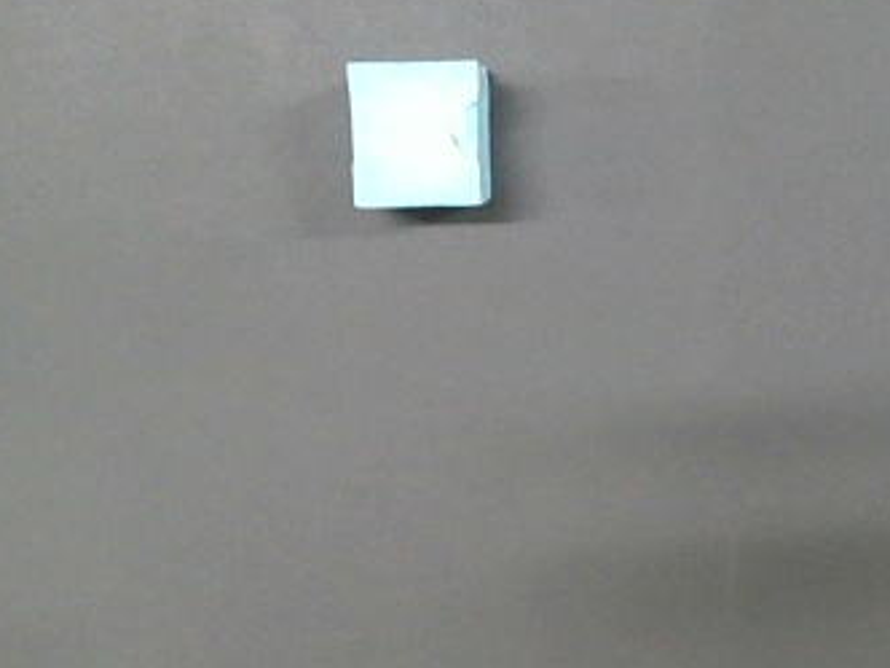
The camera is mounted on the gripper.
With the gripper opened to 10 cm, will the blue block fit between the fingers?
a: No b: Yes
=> b
